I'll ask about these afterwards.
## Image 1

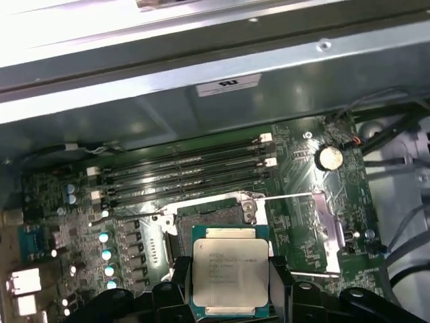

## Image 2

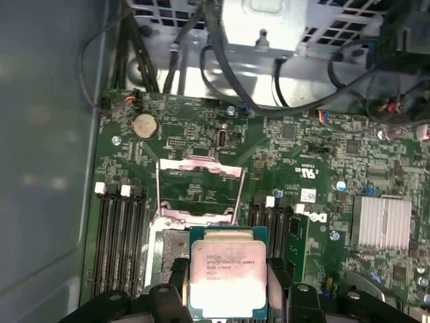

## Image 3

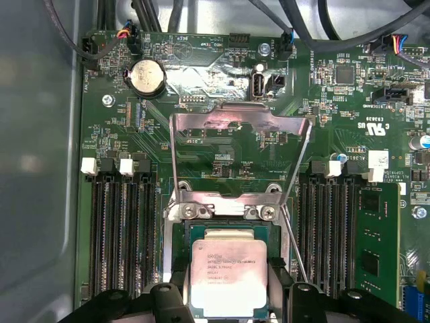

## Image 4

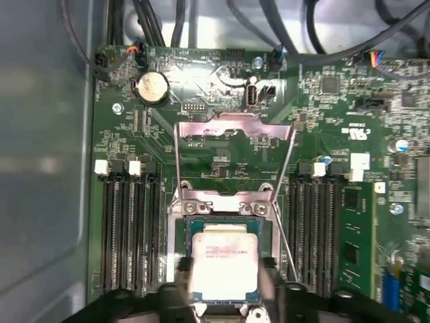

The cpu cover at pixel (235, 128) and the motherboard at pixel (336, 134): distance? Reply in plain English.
The distance separating the cpu cover at pixel (235, 128) and the motherboard at pixel (336, 134) is roughly 7.1 cm.
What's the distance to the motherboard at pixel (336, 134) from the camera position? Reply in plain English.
The distance from the camera to the motherboard at pixel (336, 134) is 18.4 cm.
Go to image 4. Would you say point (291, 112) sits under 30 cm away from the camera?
yes
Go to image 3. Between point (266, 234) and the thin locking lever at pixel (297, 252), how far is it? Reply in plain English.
Straight-line distance, the thin locking lever at pixel (297, 252) to point (266, 234): 2.3 cm.
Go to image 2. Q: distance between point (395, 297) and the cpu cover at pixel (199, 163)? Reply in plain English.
The estimated distance from the cpu cover at pixel (199, 163) to point (395, 297) is 16.2 cm.
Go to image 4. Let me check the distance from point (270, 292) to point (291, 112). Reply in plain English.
As the crow flies, point (270, 292) to point (291, 112) is 11.6 cm.
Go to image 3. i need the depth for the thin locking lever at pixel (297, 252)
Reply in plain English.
The picture puts the thin locking lever at pixel (297, 252) at a depth of 16.0 cm.
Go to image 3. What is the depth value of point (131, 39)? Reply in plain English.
The range from the camera to point (131, 39) is 14.8 cm.
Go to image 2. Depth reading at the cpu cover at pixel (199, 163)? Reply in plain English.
The z-distance from the camera to the cpu cover at pixel (199, 163) is 22.5 cm.
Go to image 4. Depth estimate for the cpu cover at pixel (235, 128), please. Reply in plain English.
The camera sees the cpu cover at pixel (235, 128) at a depth of 18.1 cm.
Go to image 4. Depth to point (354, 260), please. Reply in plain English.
Point (354, 260) lies at roughly 16.1 cm from the camera.
